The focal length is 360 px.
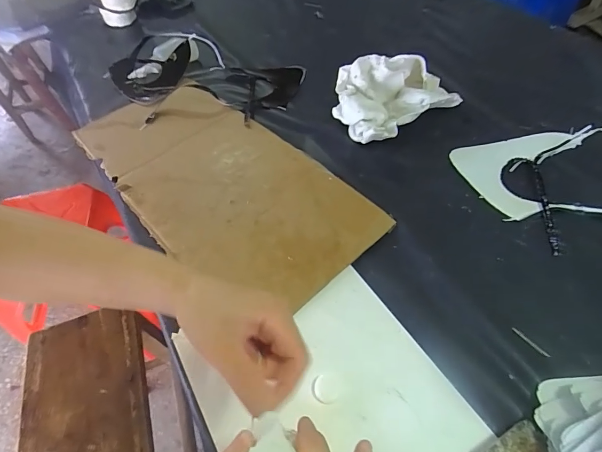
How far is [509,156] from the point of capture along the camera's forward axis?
631mm

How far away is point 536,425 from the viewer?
0.365m

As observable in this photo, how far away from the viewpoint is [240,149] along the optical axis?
691 millimetres

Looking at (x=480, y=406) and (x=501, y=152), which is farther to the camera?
(x=501, y=152)

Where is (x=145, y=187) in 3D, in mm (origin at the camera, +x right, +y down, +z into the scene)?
(-275, -67, 634)

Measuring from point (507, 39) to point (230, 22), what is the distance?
73.3 centimetres

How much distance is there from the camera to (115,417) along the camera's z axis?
638 millimetres

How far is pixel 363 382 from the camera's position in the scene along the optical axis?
425 millimetres

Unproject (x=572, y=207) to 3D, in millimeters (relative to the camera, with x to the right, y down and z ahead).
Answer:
(423, -30, 560)

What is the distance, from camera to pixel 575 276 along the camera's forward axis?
0.488 metres

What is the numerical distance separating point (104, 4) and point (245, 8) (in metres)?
0.382

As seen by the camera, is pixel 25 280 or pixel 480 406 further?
pixel 480 406

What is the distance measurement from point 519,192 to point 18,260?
0.653 metres

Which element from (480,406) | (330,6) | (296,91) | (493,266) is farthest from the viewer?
(330,6)

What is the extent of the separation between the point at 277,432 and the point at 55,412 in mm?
649

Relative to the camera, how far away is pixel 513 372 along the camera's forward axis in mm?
424

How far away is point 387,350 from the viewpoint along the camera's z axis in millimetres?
449

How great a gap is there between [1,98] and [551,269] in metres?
2.328

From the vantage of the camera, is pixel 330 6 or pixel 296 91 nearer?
pixel 296 91

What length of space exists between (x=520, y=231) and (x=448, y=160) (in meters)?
0.176

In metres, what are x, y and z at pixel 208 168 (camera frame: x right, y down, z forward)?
(-0.171, -0.108, 0.668)

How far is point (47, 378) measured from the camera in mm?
680

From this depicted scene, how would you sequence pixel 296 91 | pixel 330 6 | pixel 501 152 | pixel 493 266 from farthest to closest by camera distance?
pixel 330 6 > pixel 296 91 > pixel 501 152 > pixel 493 266
